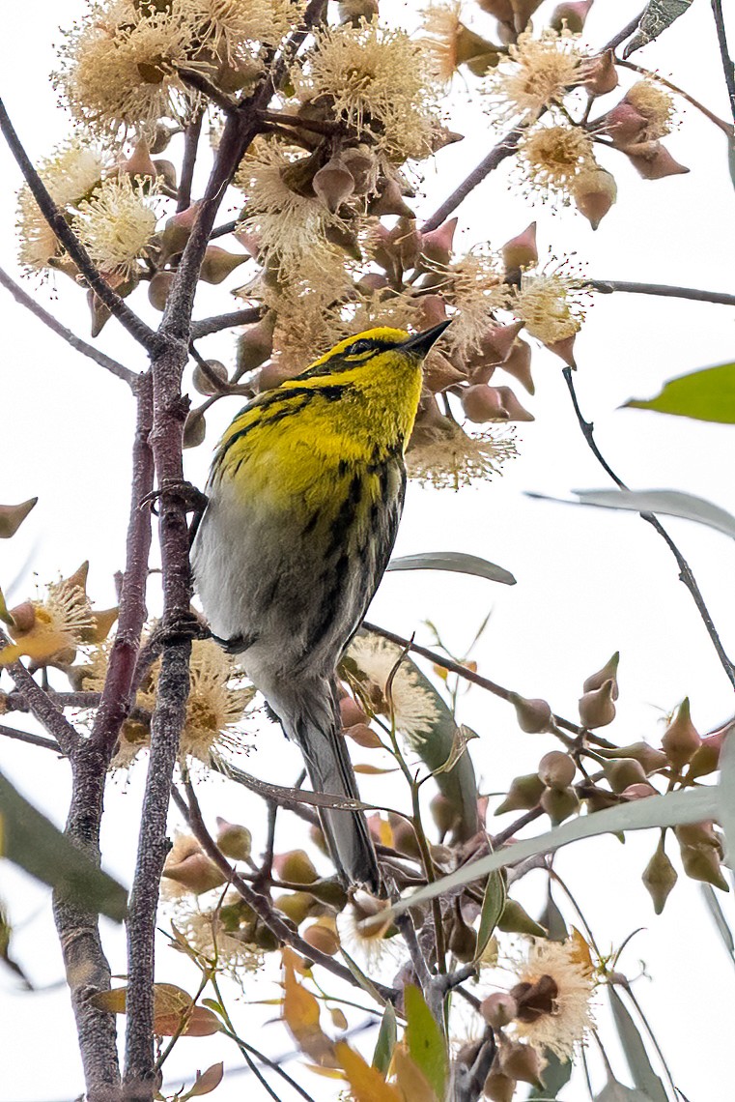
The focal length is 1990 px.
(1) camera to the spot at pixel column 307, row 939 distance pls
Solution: 38.1 cm.
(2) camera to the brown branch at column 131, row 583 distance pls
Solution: 36.6 cm.
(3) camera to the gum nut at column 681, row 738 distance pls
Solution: 36.6 cm.
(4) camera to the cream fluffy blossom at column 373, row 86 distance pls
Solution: 38.8 cm.
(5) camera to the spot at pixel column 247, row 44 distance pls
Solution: 37.8 cm.
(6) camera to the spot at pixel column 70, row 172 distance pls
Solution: 42.0 cm.
